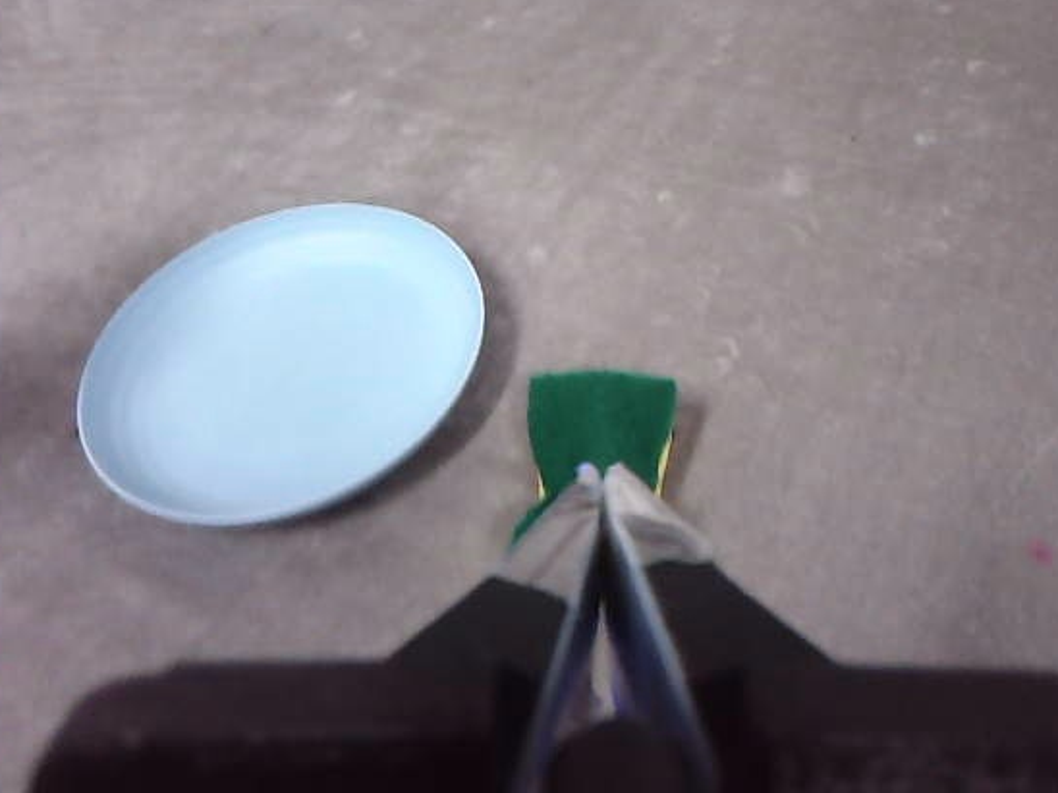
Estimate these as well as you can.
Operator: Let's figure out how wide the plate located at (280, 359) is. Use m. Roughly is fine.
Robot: 0.20 metres
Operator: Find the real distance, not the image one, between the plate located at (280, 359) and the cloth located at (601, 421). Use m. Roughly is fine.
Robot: 0.18 metres
